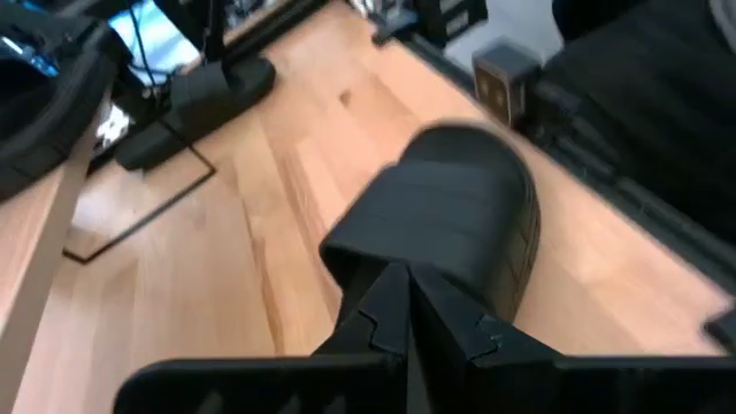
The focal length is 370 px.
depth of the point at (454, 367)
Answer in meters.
0.067 meters.

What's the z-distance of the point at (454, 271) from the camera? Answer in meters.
0.170 meters.

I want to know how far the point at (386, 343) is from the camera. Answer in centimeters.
6.1 centimeters.

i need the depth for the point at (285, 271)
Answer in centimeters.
30.3 centimeters.

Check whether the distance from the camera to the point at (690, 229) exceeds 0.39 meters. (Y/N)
N.

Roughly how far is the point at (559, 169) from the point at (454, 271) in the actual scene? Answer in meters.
0.133 meters.

